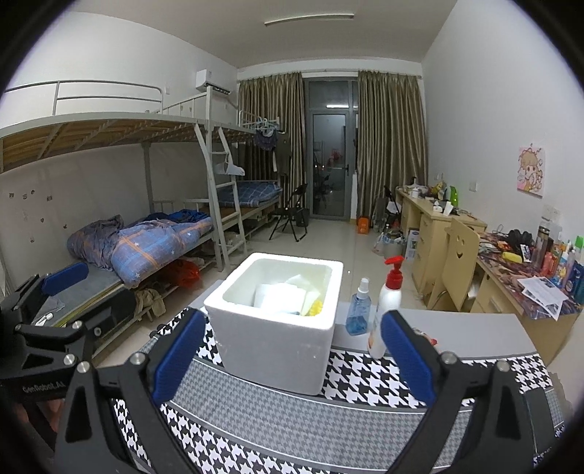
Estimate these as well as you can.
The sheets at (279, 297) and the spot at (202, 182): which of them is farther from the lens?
spot at (202, 182)

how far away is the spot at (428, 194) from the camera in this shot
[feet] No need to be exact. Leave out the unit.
8

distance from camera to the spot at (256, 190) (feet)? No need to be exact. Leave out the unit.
11

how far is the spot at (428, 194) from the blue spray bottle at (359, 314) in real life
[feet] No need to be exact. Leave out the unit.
9

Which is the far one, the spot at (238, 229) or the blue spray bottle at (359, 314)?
spot at (238, 229)

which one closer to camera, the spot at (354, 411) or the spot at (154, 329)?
spot at (354, 411)

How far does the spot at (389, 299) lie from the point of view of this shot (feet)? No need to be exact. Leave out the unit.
1

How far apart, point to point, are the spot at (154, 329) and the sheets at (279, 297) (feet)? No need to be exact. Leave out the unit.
5

